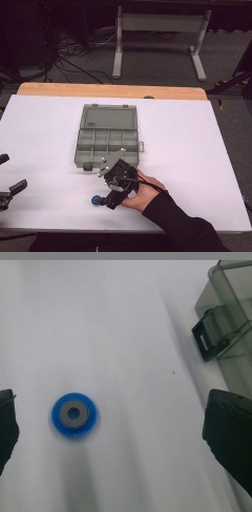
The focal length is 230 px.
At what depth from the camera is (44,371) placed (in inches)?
6.19

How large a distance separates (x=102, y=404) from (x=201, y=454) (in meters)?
0.07

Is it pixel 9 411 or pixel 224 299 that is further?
pixel 224 299

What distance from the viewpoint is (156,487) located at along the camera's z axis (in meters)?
0.14

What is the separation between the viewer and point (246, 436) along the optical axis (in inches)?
3.09

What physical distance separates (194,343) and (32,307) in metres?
0.13

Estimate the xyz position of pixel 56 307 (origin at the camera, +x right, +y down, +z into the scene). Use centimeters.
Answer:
(-5.6, -6.3, 17.8)

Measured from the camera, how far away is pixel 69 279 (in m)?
0.19

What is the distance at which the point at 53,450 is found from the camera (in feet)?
0.46

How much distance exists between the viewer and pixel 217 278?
15.3 centimetres

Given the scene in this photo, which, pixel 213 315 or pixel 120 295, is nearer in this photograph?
pixel 213 315

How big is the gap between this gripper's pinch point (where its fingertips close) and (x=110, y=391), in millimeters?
46

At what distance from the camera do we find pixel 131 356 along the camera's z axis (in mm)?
170

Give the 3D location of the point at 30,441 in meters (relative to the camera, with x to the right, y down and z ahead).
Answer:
(-0.061, 0.036, 0.139)

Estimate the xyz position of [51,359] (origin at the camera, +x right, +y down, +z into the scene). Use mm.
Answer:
(-54, -20, 161)

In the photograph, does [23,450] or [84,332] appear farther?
[84,332]

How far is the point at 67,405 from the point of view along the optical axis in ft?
0.47

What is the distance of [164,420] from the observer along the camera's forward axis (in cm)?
15.6

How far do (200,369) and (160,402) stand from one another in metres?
0.04

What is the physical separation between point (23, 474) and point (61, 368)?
2.93 inches

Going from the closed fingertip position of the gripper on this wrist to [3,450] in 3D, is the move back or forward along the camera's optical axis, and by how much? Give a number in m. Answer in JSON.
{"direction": "back", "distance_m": 0.036}

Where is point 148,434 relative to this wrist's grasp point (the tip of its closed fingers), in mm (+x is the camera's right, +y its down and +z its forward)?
(23, 25, 38)

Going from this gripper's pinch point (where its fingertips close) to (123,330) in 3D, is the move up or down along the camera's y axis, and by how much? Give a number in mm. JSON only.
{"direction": "up", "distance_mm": 49}

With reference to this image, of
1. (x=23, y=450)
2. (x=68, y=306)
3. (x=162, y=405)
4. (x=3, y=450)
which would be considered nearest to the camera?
(x=3, y=450)

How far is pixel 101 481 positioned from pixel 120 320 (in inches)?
4.63

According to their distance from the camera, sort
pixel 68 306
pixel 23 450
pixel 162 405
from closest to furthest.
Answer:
1. pixel 23 450
2. pixel 162 405
3. pixel 68 306
